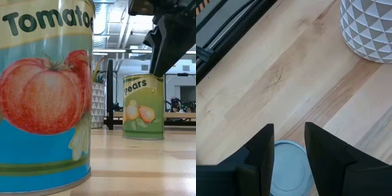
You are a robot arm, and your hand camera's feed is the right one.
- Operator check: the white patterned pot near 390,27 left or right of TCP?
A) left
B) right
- B
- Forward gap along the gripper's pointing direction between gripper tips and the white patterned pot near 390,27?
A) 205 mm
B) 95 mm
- B
